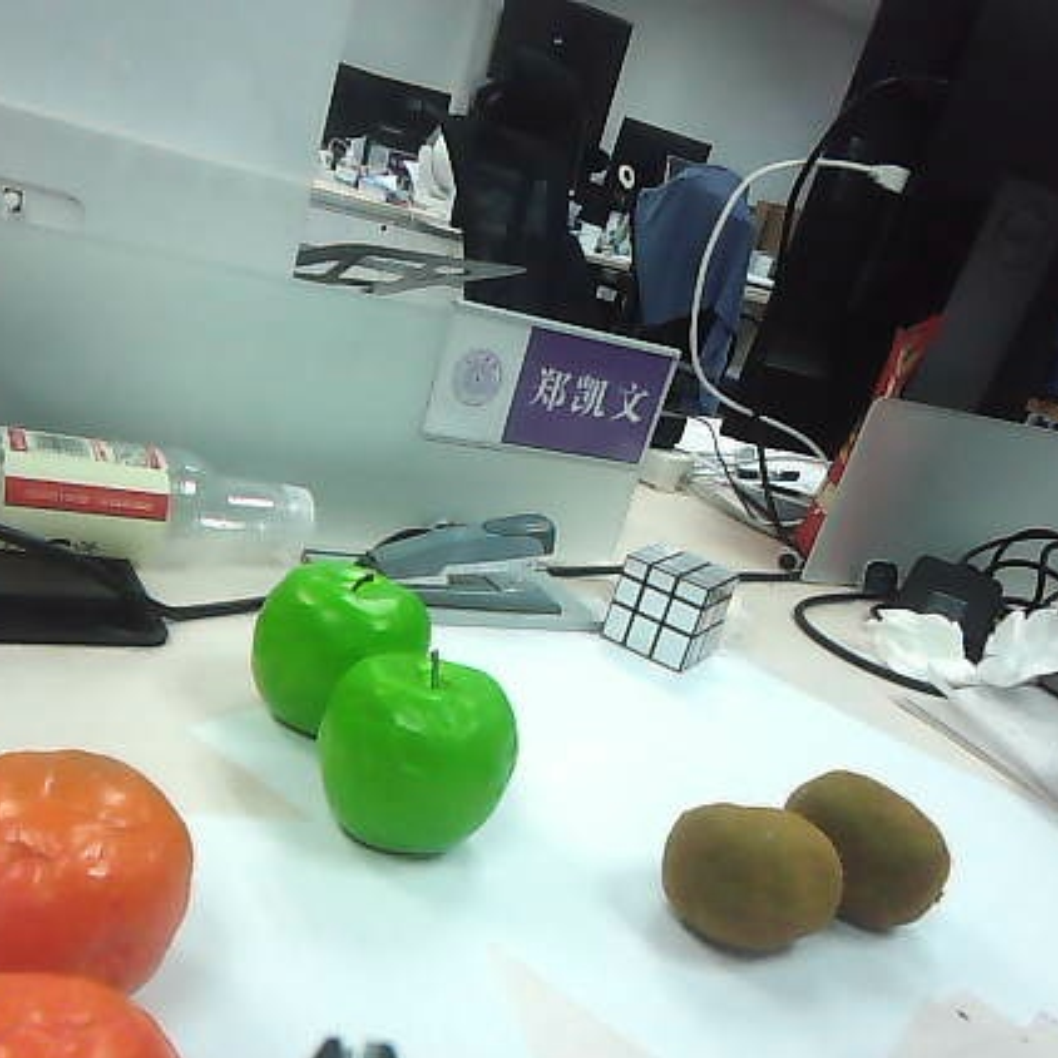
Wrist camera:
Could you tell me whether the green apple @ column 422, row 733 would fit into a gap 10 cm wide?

yes

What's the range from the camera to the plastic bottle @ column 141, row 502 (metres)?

roughly 0.61 m

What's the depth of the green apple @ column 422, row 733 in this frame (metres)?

roughly 0.42 m

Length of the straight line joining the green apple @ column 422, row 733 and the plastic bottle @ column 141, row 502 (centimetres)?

roughly 27 cm

